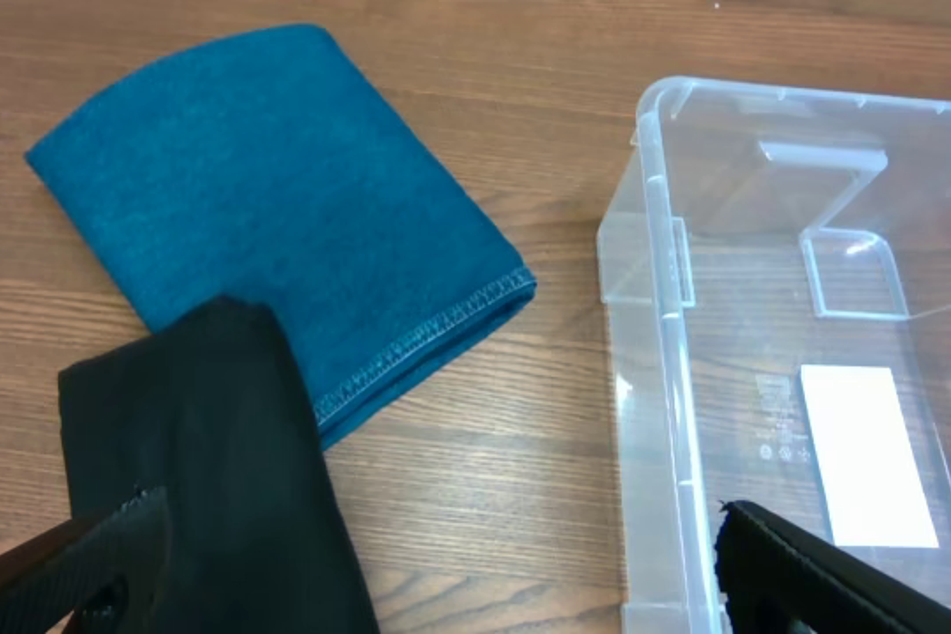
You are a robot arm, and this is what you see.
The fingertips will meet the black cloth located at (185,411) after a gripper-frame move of 14 centimeters left, 11 centimeters down and 18 centimeters forward.
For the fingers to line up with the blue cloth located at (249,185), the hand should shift 13 centimeters left.
